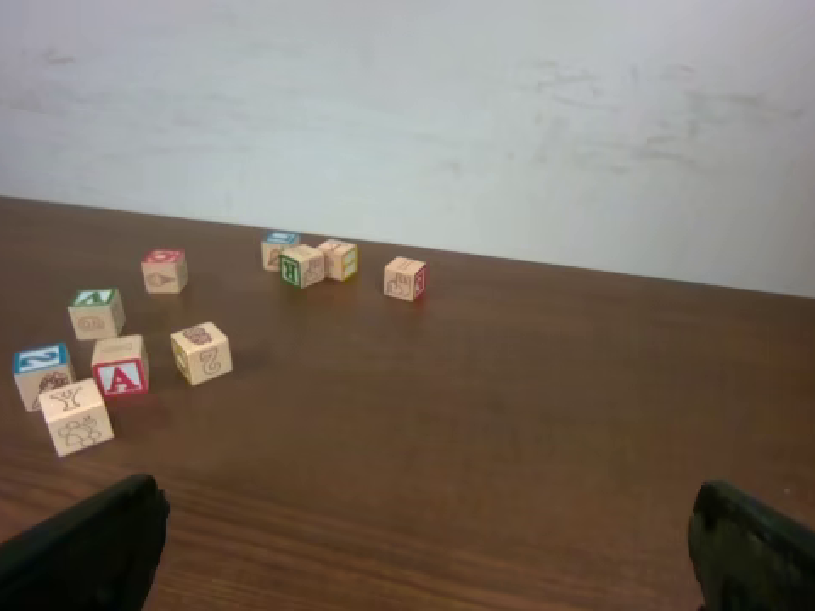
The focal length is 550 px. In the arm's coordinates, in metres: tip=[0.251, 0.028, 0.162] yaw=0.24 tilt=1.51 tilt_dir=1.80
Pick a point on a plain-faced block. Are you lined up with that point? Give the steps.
Plain-faced block: at (201, 341)
Spot straight below the gripper: below the image
Gap right in the image ~ -0.152 m
Gap up in the image ~ 0.264 m
Image right, in the arm's axes = (cos(yaw), sin(yaw)) = (cos(0.24), sin(0.24)) = (0.971, 0.238)
Image up, in the arm's axes = (-sin(yaw), cos(yaw)) = (-0.238, 0.971)
Move = gap right * image right + gap up * image up = -0.152 * (0.971, 0.238) + 0.264 * (-0.238, 0.971) = (-0.210, 0.220) m
Target = tip + move = (0.251, 0.028) + (-0.210, 0.220) = (0.041, 0.248) m
Length of the move = sqrt((-0.210)**2 + 0.220**2) = 0.304 m
Lined up (within 0.02 m)? 0.304 >= 0.02, so no
